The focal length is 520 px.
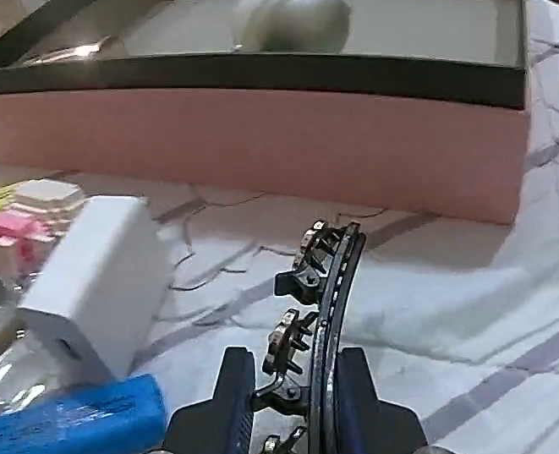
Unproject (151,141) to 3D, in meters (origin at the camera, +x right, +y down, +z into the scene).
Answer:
(-0.052, -0.035, 0.208)

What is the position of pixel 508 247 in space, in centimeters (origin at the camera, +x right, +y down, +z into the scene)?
(7.5, 0.7, 16.1)

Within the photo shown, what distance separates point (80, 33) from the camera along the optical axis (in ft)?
1.05

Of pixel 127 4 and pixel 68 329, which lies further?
pixel 127 4

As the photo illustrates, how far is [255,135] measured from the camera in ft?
0.61

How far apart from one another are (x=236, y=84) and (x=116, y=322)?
0.09 meters

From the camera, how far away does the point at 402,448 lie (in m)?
0.08

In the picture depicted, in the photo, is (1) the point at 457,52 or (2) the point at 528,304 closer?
(2) the point at 528,304

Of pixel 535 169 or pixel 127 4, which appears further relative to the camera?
pixel 127 4

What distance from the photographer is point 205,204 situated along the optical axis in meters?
0.21

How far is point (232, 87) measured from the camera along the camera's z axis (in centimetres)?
17.5

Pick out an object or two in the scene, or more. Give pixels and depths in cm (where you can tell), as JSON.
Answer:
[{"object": "white charger", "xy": [98, 290], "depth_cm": 14.3}, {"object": "clear bottle", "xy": [13, 374]}, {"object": "black curved hair clip", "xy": [322, 298], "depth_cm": 12.3}, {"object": "blue highlighter", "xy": [30, 451], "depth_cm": 12.5}]

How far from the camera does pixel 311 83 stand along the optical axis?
16.2cm

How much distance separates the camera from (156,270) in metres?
0.17

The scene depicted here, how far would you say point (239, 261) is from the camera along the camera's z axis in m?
0.18

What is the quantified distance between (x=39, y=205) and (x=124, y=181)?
49 mm

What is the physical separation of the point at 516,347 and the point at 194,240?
0.386 ft

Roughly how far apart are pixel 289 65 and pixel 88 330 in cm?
10.1
